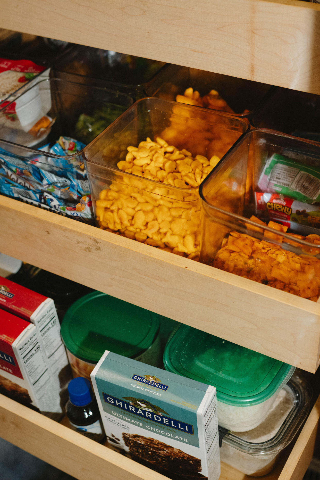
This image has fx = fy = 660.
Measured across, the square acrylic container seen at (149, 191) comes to 6.9 in.
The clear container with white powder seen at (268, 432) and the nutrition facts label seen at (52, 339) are 12.6 in apart.
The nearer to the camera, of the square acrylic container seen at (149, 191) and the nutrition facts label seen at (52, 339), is the square acrylic container.
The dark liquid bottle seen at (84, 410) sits 35.5 in from the camera.
